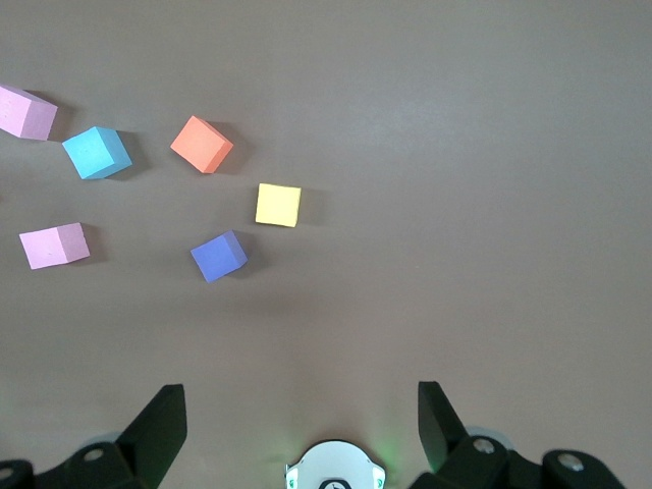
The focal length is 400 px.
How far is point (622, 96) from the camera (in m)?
0.629
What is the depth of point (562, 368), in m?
0.715
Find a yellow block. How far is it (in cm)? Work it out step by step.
Position in the image: (277, 208)
Edges: (258, 202), (297, 207)
Span in pixels = √((297 − 258)² + (207 − 202)²) = 39 px
Actual span ≈ 6.1 cm
Distance = focal length × actual span ÷ span in pixels = 400 × 6.1 ÷ 39 = 62.6 cm
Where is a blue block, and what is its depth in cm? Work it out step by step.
Position in the image: (98, 155)
Edges: (75, 164), (120, 142)
Span in pixels = √((120 − 75)² + (164 − 142)²) = 50 px
Actual span ≈ 7.6 cm
Distance = focal length × actual span ÷ span in pixels = 400 × 7.6 ÷ 50 = 60.8 cm
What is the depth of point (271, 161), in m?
0.658
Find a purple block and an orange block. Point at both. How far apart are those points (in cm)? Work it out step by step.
Purple block: pixel (25, 114), depth ≈ 58.8 cm
Orange block: pixel (200, 143), depth ≈ 59.6 cm
Offset in the image plane ≈ 26.5 cm
Depth offset = 59.6 − 58.8 = 0.8 cm
Distance = √(offset in the image plane² + depth offset²) = √(26.5² + 0.8²) = 26.5 cm
